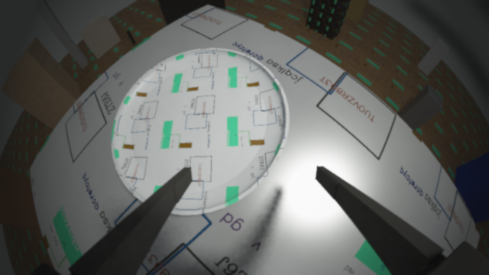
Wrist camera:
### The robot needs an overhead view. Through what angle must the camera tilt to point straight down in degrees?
24

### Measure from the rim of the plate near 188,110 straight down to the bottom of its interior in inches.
0.7

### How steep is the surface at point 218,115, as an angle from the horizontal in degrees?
0

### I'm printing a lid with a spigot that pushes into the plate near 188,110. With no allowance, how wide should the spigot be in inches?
9.8

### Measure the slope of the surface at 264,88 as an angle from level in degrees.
24

